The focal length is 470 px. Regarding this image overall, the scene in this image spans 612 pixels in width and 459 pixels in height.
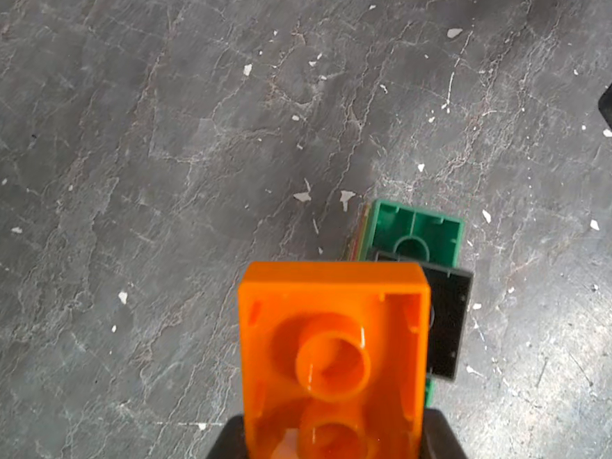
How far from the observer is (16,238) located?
10.69 inches

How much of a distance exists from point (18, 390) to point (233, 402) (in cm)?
11.6

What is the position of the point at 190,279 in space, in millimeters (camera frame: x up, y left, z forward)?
(-25, 63, 268)

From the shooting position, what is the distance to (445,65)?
0.26 m

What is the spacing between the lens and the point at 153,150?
268mm

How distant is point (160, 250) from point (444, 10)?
0.686ft

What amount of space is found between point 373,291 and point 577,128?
0.805ft

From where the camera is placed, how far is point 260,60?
0.27m

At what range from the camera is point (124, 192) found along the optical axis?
0.883ft

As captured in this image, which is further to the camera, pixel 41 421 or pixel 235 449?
pixel 41 421

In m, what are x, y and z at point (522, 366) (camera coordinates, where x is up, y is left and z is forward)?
(-0.070, -0.121, 0.260)

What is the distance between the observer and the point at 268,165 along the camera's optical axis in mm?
266

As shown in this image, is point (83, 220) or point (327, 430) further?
point (83, 220)

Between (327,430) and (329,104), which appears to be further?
(329,104)

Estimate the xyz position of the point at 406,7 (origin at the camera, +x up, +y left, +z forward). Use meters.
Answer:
(0.123, -0.060, 0.262)

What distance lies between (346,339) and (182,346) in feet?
0.69

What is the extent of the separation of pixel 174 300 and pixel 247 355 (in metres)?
0.20

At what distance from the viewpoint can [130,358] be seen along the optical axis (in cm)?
26.9

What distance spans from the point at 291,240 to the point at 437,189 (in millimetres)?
87

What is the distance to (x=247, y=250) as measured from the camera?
0.874ft

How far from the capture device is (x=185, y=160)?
268 millimetres
